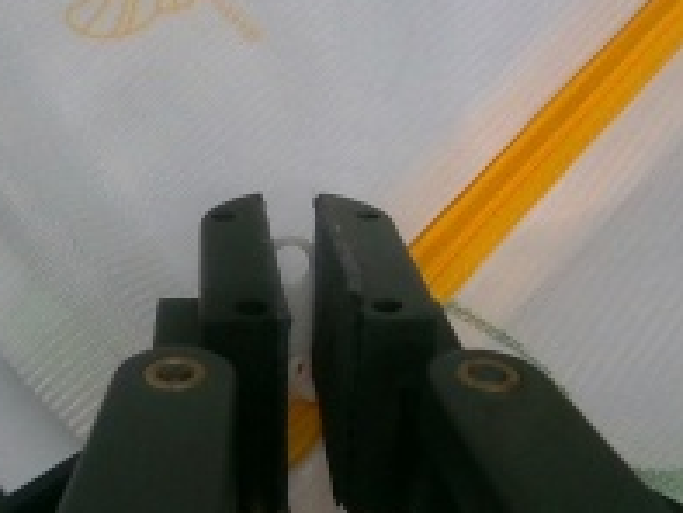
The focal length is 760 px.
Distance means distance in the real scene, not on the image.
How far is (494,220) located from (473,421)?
0.055m

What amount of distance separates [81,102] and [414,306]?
72 mm

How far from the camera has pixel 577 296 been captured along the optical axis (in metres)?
0.118

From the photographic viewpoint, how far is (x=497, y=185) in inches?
4.74

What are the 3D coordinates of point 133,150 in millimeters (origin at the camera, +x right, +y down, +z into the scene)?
(-35, -18, 122)

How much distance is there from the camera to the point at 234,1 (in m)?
0.132

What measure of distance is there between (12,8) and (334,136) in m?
0.060

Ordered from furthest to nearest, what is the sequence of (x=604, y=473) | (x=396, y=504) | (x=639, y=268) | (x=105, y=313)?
(x=639, y=268), (x=105, y=313), (x=396, y=504), (x=604, y=473)

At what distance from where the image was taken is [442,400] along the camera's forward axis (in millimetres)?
71

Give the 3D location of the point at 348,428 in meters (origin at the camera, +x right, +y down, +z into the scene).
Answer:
(0.001, 0.019, 0.082)

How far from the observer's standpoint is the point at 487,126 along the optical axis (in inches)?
4.91

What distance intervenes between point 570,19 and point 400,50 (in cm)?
3.1

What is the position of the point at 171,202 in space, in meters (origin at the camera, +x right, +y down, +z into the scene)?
(-0.028, -0.009, 0.120)

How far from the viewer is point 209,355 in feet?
0.248

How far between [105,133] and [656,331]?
0.095m

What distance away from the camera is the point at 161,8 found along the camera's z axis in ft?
0.423

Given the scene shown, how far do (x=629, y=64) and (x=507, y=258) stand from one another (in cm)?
4.2

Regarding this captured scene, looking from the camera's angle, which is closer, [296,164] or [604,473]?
[604,473]

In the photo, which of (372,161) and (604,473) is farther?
(372,161)

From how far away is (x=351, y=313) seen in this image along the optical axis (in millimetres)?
81

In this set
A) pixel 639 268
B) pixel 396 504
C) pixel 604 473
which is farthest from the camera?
pixel 639 268

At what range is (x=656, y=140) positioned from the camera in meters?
0.133
